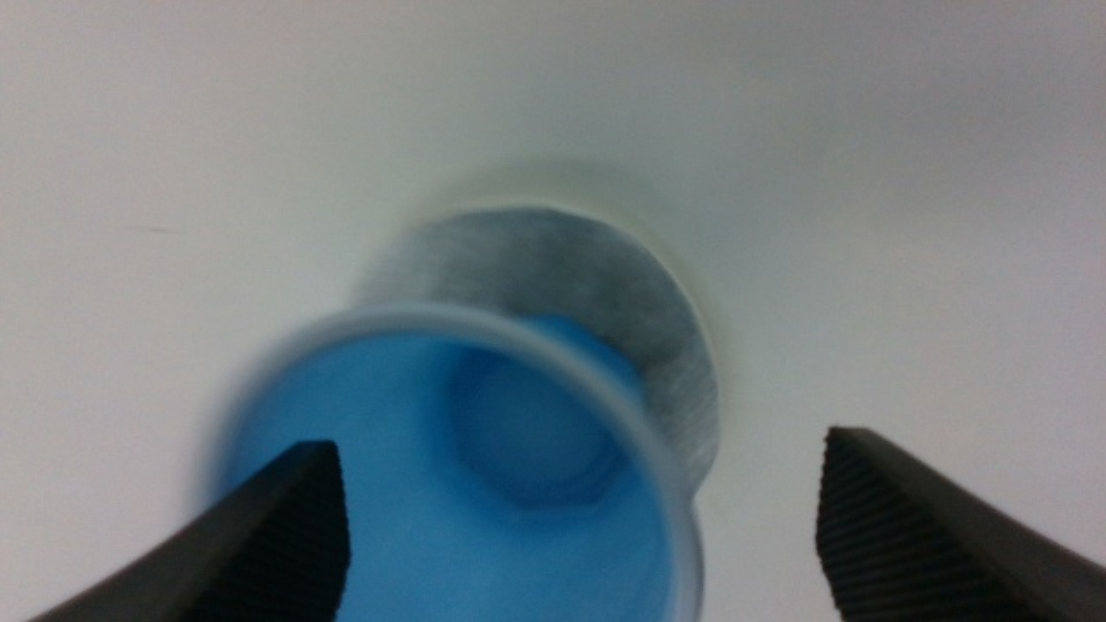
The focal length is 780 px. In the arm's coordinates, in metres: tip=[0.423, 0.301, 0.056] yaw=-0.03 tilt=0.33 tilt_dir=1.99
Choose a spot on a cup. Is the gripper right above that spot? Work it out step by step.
Cup: pixel (502, 431)
Spot straight below the gripper: (614, 450)
Error right in the image ≈ -0.025 m
Error up in the image ≈ 0.003 m
Image right, in the arm's axes = (cos(yaw), sin(yaw)) = (cos(-0.03), sin(-0.03)) = (1.000, -0.030)
Image up, in the arm's axes = (-sin(yaw), cos(yaw)) = (0.030, 1.000)
Move = error right · image right + error up · image up = -0.025 · (1.000, -0.030) + 0.003 · (0.030, 1.000) = (-0.025, 0.004) m
New position = tip + move = (0.423, 0.301) + (-0.025, 0.004) = (0.398, 0.305) m
Length of the move = √((-0.025)² + 0.004²) = 0.025 m
Lined up (within 0.02 m)? 0.025 ≥ 0.02, so no
